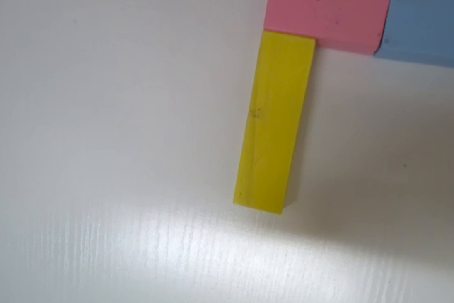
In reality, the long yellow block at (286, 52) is 3 cm wide.
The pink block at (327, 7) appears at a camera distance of 14 cm.
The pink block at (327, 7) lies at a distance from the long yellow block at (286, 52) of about 3 cm.
